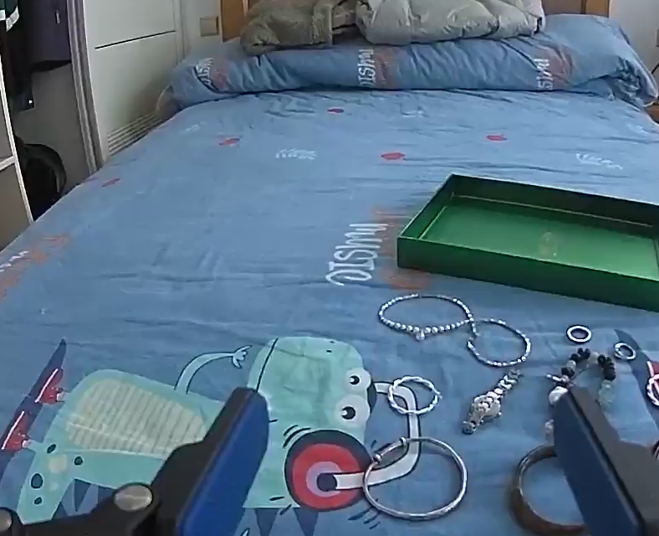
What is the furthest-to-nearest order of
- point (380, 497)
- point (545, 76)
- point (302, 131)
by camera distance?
point (545, 76)
point (302, 131)
point (380, 497)

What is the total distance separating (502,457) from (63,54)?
1.622 metres

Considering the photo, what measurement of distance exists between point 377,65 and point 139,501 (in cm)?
152.7

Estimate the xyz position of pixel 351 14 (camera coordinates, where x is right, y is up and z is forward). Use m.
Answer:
(0.047, 0.786, 1.466)

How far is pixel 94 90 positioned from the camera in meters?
1.484

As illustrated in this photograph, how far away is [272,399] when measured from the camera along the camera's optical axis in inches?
15.99

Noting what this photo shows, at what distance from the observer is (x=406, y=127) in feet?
3.569

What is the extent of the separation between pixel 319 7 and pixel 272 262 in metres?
1.207

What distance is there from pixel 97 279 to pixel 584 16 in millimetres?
1791

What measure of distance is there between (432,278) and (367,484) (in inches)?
10.00

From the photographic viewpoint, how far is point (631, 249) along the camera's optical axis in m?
0.541

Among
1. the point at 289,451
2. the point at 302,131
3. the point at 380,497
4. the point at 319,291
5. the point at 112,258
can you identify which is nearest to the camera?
the point at 380,497

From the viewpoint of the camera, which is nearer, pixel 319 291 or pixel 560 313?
pixel 560 313

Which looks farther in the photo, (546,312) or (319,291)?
(319,291)

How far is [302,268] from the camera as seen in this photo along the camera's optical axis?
566 millimetres

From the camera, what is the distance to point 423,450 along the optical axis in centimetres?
34.8

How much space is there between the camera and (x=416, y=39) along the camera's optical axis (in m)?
1.426

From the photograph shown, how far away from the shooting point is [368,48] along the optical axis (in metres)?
1.464

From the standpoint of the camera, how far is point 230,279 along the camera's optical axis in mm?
564

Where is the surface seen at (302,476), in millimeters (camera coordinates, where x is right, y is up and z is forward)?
(-22, -145, 339)

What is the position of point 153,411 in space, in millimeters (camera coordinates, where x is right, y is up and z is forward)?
(-151, -119, 404)

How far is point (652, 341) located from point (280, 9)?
149.8 cm

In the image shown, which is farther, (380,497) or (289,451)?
(289,451)
